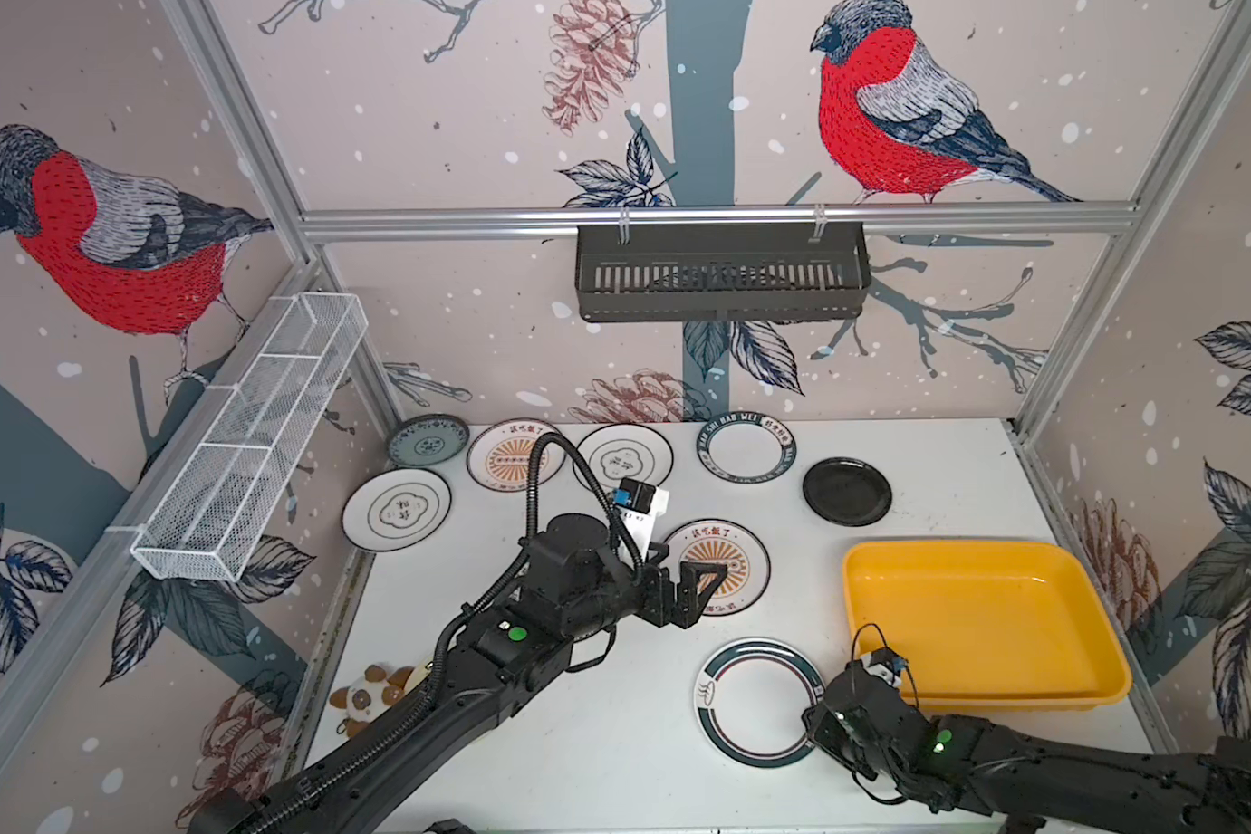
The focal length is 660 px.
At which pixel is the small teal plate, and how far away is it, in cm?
(425, 439), 121.4 cm
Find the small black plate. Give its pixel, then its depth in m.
(847, 492), 1.124 m
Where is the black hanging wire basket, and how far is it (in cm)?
(667, 272), 107.6 cm
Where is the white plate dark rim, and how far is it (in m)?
(396, 508), 1.112 m
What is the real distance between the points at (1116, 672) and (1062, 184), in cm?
66.7
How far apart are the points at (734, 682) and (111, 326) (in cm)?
81.7
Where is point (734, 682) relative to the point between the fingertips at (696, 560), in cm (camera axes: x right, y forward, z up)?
5.6, 14.4, -18.4
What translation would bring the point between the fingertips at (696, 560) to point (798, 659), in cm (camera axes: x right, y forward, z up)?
14.6, 14.9, -15.4
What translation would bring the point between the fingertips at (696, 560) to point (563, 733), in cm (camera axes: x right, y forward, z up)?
-17.4, 11.8, -24.4
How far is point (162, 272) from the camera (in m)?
0.732
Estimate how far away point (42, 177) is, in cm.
59.6
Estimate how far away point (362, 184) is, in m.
0.912
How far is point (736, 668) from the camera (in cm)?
92.1
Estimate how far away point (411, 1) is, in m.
0.762
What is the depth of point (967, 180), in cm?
92.6
